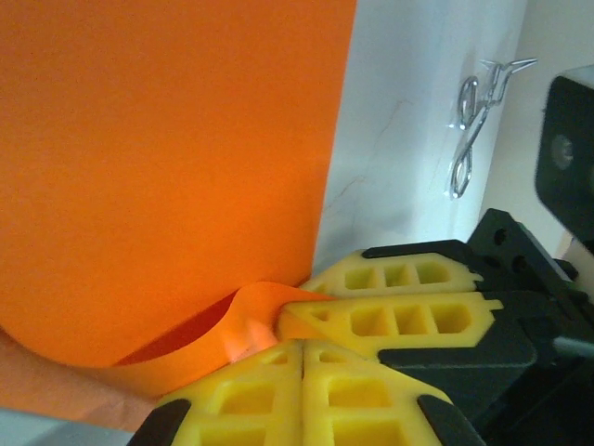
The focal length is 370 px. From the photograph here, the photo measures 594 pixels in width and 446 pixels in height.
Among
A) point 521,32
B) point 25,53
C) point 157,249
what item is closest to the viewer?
point 25,53

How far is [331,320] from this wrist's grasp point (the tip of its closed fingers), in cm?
1.9

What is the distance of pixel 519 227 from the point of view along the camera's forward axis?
0.447 ft

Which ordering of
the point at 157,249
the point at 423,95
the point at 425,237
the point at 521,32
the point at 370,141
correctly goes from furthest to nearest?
1. the point at 521,32
2. the point at 425,237
3. the point at 423,95
4. the point at 370,141
5. the point at 157,249

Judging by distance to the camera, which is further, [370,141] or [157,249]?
[370,141]

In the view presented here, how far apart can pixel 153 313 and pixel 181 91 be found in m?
0.049

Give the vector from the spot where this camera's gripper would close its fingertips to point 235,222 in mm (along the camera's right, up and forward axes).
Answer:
(-18, 35, 4)

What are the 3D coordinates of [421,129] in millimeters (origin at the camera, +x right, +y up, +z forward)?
(74, 56, 218)

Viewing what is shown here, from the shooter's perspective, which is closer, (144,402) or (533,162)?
(144,402)

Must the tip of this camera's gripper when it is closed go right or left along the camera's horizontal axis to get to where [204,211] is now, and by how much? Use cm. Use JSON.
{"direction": "left", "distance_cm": 2.4}

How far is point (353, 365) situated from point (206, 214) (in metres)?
0.048

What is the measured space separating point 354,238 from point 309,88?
0.077m

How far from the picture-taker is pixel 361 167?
15.8 cm

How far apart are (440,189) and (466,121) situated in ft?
0.206

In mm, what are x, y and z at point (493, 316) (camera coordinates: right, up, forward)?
(56, -27, 103)

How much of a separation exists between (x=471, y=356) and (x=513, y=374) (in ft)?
0.037

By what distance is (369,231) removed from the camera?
0.183 metres

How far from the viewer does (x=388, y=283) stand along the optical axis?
0.129m

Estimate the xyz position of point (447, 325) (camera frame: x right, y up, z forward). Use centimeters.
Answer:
(4.5, -3.1, 11.0)

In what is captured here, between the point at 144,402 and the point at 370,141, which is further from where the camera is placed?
the point at 370,141

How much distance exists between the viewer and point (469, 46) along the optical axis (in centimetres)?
26.9

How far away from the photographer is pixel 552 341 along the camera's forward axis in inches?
3.75

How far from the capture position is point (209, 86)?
8.1 cm

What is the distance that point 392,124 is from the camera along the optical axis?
0.578 ft

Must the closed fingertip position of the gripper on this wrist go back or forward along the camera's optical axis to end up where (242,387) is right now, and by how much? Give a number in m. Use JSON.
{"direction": "back", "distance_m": 0.022}

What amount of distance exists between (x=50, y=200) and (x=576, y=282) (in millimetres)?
155

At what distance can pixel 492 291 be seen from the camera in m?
0.115
